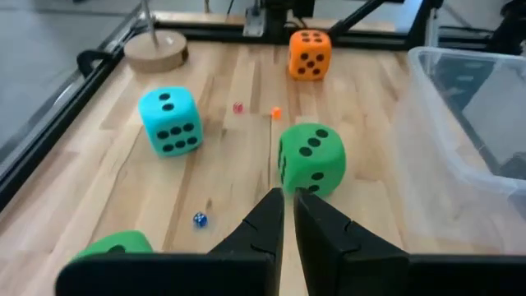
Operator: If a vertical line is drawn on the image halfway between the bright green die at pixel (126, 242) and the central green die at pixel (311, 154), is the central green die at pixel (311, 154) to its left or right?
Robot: right
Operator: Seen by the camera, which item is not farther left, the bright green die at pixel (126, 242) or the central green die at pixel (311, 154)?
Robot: the central green die
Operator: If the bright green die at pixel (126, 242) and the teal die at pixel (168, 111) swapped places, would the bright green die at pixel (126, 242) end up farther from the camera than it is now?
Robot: yes
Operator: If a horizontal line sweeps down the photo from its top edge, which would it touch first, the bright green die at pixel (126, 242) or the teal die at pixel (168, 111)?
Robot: the teal die
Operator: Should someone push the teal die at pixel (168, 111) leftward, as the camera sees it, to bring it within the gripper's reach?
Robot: no
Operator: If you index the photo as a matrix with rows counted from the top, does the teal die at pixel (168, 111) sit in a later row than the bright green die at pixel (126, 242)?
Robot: no
